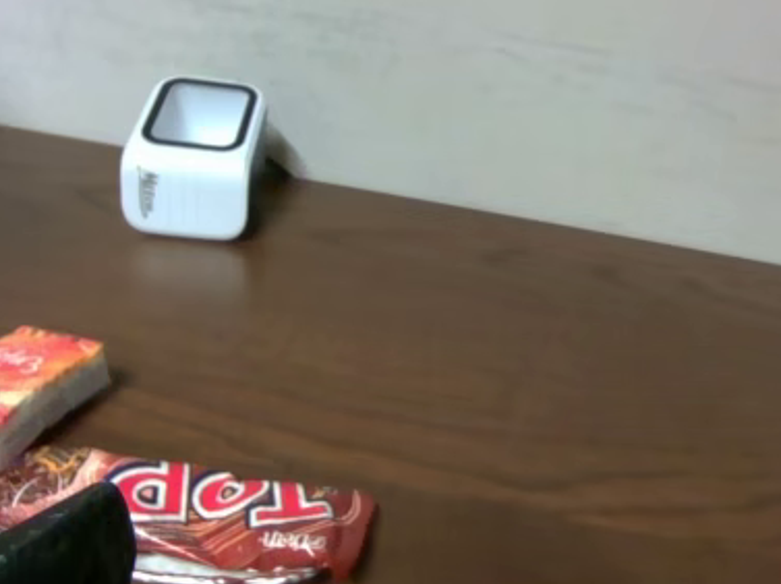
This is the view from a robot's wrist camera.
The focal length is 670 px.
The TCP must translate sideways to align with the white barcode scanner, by 7 inches to the left.
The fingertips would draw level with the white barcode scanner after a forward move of 15 inches.
